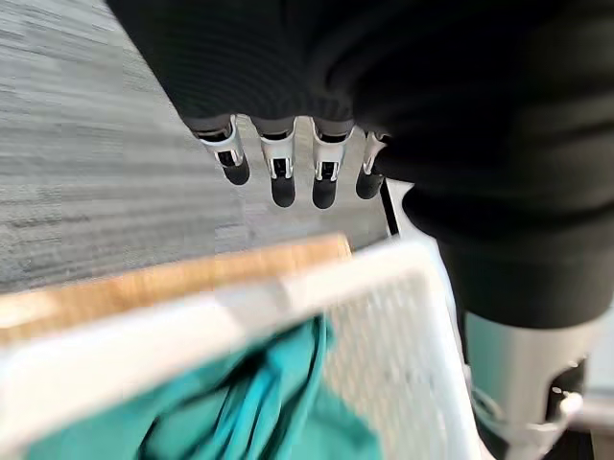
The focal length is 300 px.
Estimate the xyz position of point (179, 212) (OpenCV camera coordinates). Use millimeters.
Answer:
(-287, -76, 643)

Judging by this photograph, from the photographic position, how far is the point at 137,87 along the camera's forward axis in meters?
0.617

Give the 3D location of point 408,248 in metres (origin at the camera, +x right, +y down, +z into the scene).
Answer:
(0.062, 0.001, 0.196)

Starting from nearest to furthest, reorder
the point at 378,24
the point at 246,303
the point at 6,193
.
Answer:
the point at 378,24 < the point at 246,303 < the point at 6,193

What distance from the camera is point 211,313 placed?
12.2 centimetres

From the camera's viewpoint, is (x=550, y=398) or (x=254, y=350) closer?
(x=550, y=398)

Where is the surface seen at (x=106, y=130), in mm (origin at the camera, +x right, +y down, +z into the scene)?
(-398, -224, 575)

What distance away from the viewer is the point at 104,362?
0.325 feet

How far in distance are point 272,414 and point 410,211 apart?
14.2 centimetres

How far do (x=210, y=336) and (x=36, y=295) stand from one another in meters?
0.098

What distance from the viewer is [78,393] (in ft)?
0.309

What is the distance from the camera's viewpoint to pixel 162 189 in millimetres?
624

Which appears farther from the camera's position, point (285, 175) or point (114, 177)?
point (114, 177)

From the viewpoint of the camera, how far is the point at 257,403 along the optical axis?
0.160 metres

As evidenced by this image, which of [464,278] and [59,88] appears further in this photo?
[59,88]

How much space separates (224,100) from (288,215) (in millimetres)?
747

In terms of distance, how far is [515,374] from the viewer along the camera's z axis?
2.47 inches

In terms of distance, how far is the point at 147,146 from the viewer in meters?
0.615

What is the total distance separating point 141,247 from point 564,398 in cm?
66.0

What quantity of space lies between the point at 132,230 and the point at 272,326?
56.1cm

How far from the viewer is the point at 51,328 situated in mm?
142

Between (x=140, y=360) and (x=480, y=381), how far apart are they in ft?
0.346

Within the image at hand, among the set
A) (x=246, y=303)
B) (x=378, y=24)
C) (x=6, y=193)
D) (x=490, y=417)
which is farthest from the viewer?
(x=6, y=193)
